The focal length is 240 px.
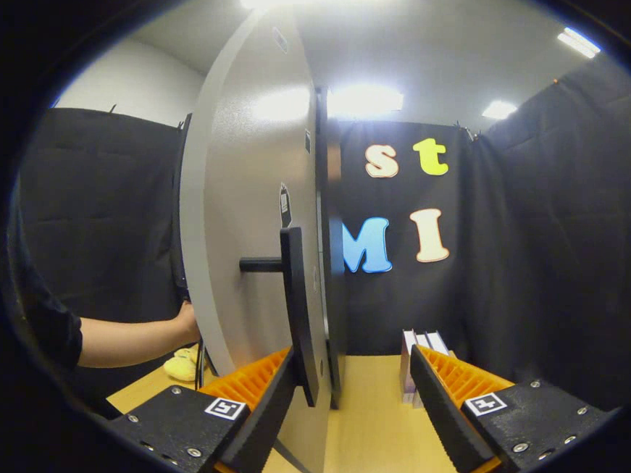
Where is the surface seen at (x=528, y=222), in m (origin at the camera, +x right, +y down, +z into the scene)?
(0.801, -0.077, 0.610)

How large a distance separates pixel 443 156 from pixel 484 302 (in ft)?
2.94

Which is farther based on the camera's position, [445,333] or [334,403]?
[445,333]

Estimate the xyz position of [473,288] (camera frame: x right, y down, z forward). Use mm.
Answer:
(697, 263, 840)

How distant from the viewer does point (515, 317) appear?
0.61 meters

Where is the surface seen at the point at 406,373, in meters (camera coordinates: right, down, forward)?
(0.217, 0.398, 0.465)

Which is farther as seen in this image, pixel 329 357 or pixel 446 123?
pixel 446 123

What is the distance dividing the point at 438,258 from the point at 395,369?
0.60 m

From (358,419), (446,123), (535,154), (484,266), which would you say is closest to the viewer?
(358,419)

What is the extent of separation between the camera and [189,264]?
0.10 metres

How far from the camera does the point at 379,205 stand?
3.453 ft

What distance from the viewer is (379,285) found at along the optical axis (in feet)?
3.15

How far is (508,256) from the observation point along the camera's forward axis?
710mm

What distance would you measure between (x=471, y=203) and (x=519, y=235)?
1.101 feet

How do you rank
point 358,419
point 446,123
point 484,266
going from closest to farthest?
point 358,419, point 484,266, point 446,123

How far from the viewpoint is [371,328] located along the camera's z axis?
92.4cm

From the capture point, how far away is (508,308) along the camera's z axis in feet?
2.15

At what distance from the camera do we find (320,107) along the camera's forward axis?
0.40 metres

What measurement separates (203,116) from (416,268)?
103.2 centimetres

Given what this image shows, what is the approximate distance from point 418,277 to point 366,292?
0.814 feet

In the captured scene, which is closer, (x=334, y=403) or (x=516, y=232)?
(x=334, y=403)

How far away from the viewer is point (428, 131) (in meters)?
1.13

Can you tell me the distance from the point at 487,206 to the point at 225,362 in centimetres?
116.2
